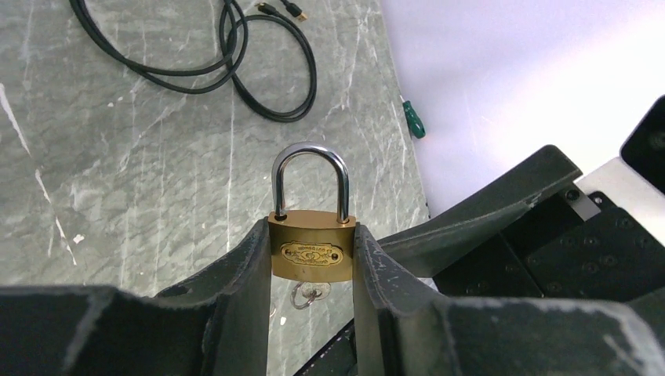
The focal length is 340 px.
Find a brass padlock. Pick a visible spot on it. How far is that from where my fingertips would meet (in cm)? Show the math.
Where the fingertips would meet: at (317, 230), depth ≈ 14.9 cm
Brass padlock: at (310, 233), depth ≈ 13.4 cm
Forward = object depth - fingertip depth = 13.4 - 14.9 = -1.5 cm
Right of the fingertips ≈ -0.2 cm
Down from the fingertips ≈ -0.1 cm
Distance = sqrt(forward^2 + right^2 + down^2) = sqrt((-1.5)^2 + (-0.2)^2 + (-0.1)^2) = 1.5 cm
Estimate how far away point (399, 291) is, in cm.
7.8
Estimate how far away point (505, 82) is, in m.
0.619
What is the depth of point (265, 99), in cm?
43.7
